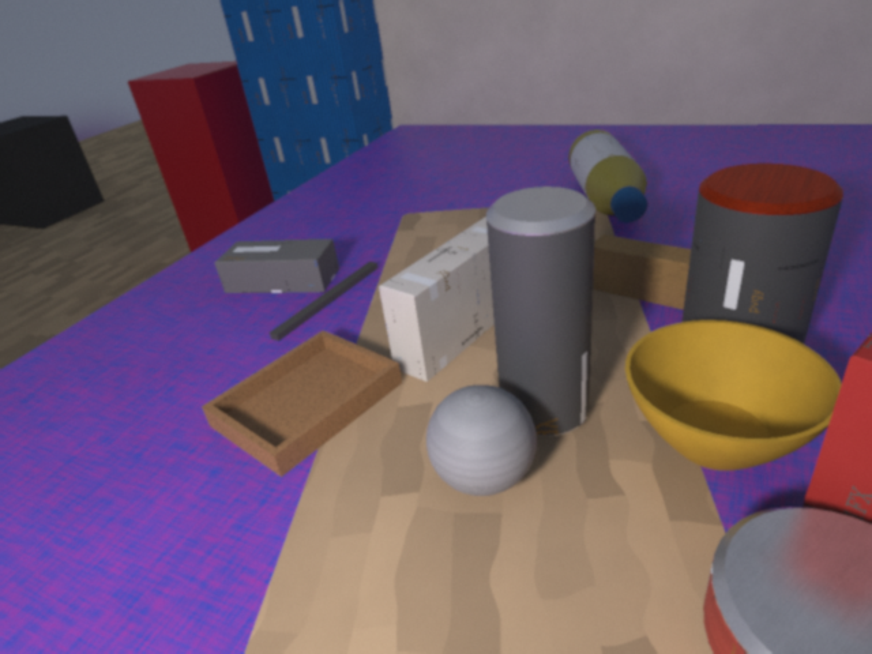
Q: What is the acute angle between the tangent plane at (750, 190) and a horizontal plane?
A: Roughly 0 deg.
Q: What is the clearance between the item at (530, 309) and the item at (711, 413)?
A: Roughly 1.9 centimeters.
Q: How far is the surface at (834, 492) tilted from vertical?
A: Roughly 0 deg.
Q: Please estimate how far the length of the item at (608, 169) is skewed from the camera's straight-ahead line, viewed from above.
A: Roughly 5 deg.
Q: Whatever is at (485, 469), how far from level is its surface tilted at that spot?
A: Roughly 77 deg.
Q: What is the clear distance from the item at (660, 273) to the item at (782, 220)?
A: Roughly 0.3 centimeters.
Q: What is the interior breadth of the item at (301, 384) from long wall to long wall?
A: Roughly 6.8 centimeters.
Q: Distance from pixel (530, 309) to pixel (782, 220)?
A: Roughly 14.8 centimeters.
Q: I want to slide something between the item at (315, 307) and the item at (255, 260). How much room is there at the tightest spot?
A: Roughly 0.9 centimeters.
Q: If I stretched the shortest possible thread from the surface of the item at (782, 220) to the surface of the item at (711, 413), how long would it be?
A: Roughly 1.9 centimeters.
